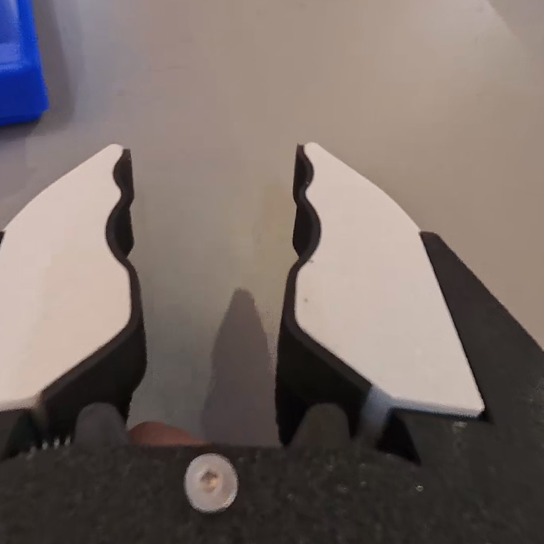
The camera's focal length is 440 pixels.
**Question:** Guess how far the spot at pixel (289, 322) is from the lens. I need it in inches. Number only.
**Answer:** 3.0

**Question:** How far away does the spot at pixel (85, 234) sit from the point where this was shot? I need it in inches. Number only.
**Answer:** 3.4

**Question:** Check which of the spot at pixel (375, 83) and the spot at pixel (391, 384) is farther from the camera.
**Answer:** spot at pixel (375, 83)

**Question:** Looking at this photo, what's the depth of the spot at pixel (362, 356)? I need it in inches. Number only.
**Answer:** 2.9

